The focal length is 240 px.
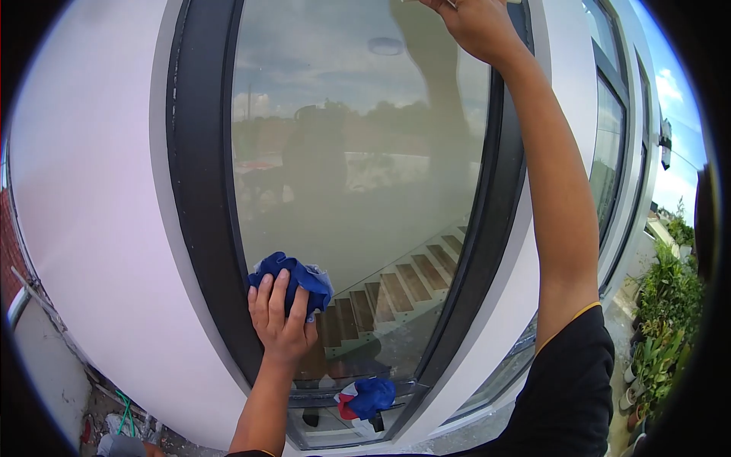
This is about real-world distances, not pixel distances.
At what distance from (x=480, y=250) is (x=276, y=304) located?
0.308m

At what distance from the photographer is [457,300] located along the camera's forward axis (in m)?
0.374

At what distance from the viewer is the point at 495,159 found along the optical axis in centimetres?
27.6

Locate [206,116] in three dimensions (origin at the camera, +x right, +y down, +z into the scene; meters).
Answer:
(-0.159, -0.114, 0.193)

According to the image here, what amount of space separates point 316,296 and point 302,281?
41 millimetres

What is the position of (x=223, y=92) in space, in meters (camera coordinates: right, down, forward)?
(-0.140, -0.139, 0.191)

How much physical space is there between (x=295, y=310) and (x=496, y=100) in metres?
0.390

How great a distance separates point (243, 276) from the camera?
0.940ft

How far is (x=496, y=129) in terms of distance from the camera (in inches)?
10.30

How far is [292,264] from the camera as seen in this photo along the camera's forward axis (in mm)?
275

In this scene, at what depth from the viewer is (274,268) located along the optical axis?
0.958 feet

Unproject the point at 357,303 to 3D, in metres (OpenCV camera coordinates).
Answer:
(0.021, 1.219, 3.471)

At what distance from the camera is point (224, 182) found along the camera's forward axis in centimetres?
23.0

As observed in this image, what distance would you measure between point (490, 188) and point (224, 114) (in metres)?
0.353

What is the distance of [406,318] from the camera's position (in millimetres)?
2935

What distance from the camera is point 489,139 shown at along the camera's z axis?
0.274 metres
